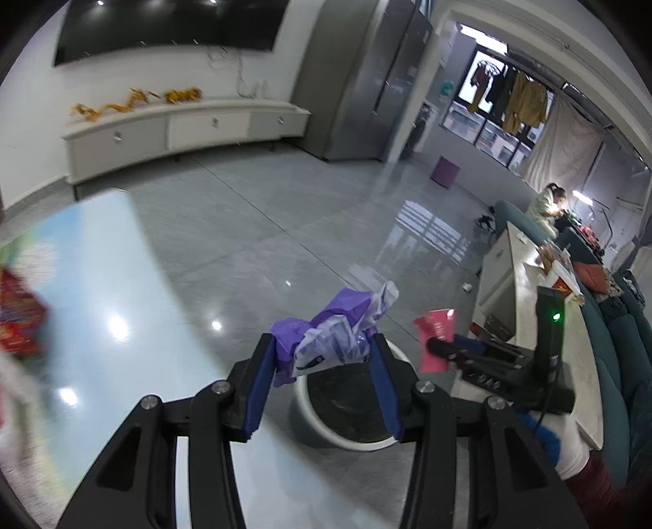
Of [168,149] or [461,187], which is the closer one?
[168,149]

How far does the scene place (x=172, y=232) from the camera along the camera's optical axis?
911 mm

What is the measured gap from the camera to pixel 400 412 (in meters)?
0.070

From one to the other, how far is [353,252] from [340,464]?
899 mm

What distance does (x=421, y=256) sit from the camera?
1355 millimetres

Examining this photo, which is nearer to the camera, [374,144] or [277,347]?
[277,347]

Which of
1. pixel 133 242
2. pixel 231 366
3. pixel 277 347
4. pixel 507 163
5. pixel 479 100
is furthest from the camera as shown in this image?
pixel 507 163

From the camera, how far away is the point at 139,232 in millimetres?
256

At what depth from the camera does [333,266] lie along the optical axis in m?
1.060

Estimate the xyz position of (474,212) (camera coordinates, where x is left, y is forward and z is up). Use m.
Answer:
(-1.834, 2.559, 0.753)

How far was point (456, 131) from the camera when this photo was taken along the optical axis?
9.833ft

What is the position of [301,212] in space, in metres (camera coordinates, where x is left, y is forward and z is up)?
(0.112, 1.290, 0.328)

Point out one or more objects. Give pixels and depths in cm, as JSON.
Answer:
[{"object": "round white trash bin", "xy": [310, 419], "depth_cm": 35.5}, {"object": "white counter", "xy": [522, 284], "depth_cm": 62.9}, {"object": "pouch", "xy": [438, 324], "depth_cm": 25.5}]

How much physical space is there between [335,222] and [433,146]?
3.103 metres

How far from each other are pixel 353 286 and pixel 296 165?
3.934 feet

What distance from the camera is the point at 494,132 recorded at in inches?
102.68

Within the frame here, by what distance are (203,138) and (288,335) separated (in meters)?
1.656

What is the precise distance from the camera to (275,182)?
1465 millimetres
